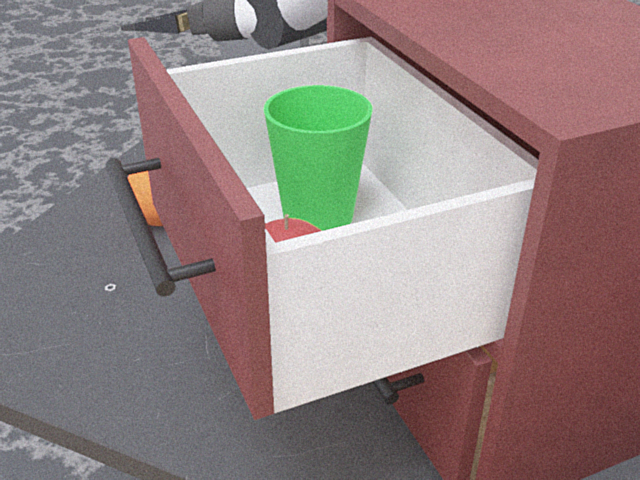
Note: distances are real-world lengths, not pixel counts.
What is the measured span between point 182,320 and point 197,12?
55.4 centimetres

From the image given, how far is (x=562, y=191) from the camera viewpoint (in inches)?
15.37

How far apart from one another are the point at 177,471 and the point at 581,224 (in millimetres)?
368

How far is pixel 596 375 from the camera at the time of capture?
50.8 cm

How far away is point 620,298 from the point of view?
1.537ft

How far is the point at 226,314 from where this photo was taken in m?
0.423

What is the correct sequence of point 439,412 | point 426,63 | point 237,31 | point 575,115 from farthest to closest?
point 237,31
point 439,412
point 426,63
point 575,115

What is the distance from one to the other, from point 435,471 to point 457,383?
119mm

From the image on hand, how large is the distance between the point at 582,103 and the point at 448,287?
124 mm

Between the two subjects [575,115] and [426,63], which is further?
[426,63]

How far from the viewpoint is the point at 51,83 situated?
116.79 inches

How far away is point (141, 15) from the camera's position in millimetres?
3612

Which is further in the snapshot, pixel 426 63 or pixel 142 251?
pixel 426 63

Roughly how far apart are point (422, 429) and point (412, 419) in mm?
16

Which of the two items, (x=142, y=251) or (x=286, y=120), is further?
(x=286, y=120)

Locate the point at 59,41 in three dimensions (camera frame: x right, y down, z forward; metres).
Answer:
(-1.162, -0.886, 3.333)

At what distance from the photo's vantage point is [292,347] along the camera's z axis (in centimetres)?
40.3

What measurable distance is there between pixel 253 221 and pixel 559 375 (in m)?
0.256

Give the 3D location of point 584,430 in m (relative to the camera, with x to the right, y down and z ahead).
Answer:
(0.193, 0.139, 0.544)

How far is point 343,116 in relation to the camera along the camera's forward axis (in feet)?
1.843

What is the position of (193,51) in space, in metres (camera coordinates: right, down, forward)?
(-0.549, -0.818, 3.242)

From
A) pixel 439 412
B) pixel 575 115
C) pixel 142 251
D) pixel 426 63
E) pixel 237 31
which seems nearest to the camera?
pixel 575 115

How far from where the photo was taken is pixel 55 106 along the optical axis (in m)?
2.798
